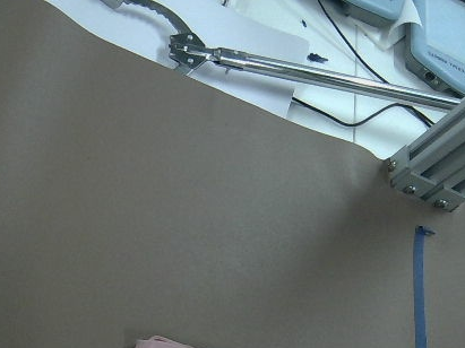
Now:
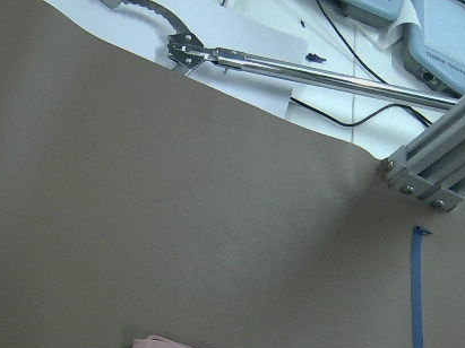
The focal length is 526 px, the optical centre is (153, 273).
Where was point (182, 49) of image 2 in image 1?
[184, 49]
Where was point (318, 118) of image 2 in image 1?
[320, 118]
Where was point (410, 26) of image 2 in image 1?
[411, 26]
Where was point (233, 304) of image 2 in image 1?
[236, 304]
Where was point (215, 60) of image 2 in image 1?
[217, 60]
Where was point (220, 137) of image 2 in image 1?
[222, 137]
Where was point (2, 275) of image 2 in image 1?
[5, 275]
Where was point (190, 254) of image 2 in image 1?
[193, 255]
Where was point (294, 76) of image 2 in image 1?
[296, 76]
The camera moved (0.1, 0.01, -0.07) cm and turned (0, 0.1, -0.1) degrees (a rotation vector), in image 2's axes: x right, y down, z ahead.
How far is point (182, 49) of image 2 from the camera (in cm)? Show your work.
In image 1: (184, 49)
Lens distortion: small
Without the rotation = (184, 49) rotated by (0, -0.1, 0.1) degrees = (183, 49)
Shift in x = 183 - 182 = 1 px, too small to triangulate
Estimated depth ≈ 57.0 cm
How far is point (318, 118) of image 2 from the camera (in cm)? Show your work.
In image 1: (320, 118)
Lens distortion: small
Without the rotation = (320, 118) rotated by (0, -0.1, 0.1) degrees = (319, 118)
Shift in x = 319 - 318 = 1 px, too small to triangulate
Estimated depth ≈ 63.5 cm
